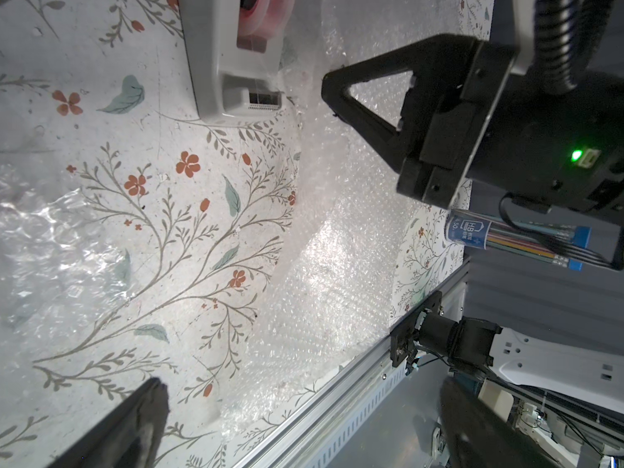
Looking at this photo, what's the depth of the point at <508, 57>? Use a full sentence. Along the camera's viewing axis, the point at <508, 57> is 3.9 inches out.
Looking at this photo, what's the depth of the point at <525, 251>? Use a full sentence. Along the camera's viewing axis, the point at <525, 251> is 19.6 inches out.
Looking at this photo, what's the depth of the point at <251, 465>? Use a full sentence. Along the camera's viewing axis, the point at <251, 465> is 11.3 inches out.
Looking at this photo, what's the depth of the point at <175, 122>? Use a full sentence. Along the camera's viewing axis, the point at <175, 122> is 7.1 inches out.
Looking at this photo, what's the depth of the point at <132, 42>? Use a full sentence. Along the camera's viewing axis, the point at <132, 42> is 6.1 inches out.
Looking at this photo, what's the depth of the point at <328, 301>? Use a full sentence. Along the camera's viewing axis, the point at <328, 301> is 13.3 inches out.
